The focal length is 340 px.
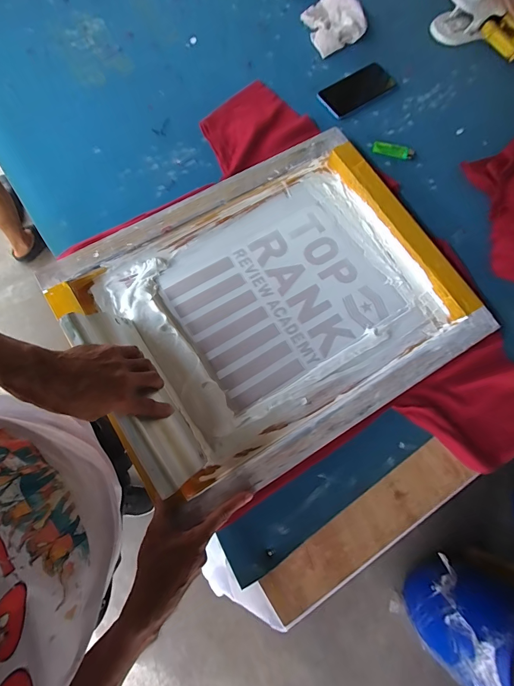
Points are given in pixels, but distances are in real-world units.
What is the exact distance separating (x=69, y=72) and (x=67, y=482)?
0.78 metres

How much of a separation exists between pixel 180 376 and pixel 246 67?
26.48 inches

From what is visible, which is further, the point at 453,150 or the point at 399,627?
the point at 399,627

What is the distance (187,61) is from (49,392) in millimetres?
745

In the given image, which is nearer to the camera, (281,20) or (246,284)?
(246,284)

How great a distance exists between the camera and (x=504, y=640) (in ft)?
3.16

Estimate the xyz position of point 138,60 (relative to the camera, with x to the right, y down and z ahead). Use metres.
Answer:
(-0.255, -0.588, 0.683)

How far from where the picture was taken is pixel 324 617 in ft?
4.56

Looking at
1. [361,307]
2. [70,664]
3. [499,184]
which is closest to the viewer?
[70,664]

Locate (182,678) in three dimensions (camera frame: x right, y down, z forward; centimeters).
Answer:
(-29.0, 123.5, 121.0)

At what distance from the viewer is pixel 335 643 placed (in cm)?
133.5

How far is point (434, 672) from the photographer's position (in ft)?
4.14

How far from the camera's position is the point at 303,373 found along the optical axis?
0.56 m

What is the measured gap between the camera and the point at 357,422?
53.1cm

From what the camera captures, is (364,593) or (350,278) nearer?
(350,278)

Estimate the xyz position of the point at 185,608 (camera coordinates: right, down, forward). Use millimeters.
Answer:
(-299, 1039, 1291)

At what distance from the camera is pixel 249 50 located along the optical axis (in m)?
0.74

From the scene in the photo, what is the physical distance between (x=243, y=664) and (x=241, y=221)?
156.1 cm

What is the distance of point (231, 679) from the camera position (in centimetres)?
124.3

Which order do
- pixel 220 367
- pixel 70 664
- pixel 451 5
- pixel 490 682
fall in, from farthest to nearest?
pixel 490 682
pixel 451 5
pixel 220 367
pixel 70 664

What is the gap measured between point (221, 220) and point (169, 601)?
0.57m

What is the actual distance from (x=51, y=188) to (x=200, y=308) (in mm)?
363

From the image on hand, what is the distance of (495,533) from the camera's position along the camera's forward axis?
161.0 centimetres
